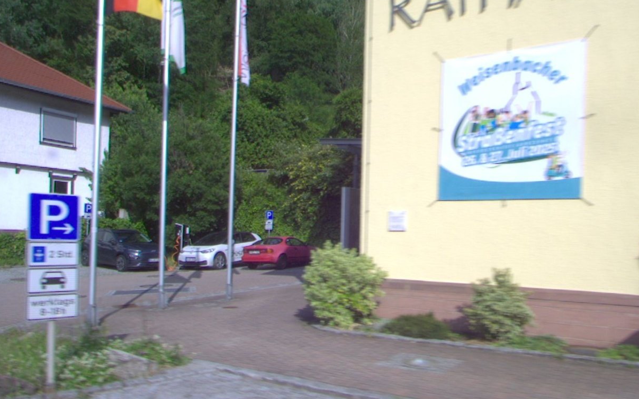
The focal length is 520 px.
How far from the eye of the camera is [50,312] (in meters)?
4.94

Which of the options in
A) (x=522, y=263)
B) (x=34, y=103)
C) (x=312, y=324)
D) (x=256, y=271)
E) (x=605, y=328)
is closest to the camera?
(x=605, y=328)

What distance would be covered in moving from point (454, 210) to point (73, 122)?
2338cm

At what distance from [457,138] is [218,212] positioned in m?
19.2

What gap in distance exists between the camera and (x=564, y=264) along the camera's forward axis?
255 inches

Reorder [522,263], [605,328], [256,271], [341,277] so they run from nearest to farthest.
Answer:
[605,328], [522,263], [341,277], [256,271]

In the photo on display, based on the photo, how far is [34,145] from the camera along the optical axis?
973 inches

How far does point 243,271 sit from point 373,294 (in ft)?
43.6

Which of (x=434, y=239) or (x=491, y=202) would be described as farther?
(x=434, y=239)

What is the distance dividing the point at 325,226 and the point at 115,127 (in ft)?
54.7

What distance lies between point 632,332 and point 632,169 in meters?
1.92

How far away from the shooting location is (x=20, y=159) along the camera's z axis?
24.2m

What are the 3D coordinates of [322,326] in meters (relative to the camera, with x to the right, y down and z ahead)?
(0.06, 1.87, 7.86)

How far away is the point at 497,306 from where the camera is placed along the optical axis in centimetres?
617

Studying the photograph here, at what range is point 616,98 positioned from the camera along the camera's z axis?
627 centimetres

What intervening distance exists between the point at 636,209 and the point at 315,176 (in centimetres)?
1882

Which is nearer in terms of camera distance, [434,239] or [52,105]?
[434,239]

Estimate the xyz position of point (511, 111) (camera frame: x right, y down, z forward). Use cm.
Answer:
(265, -117, 702)

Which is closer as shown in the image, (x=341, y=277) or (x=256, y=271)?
(x=341, y=277)

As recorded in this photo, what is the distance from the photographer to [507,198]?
699 centimetres

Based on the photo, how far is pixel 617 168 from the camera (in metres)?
6.20

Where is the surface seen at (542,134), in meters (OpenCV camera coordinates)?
(2.99, -0.84, 6.76)

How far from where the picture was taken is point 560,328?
20.8 feet
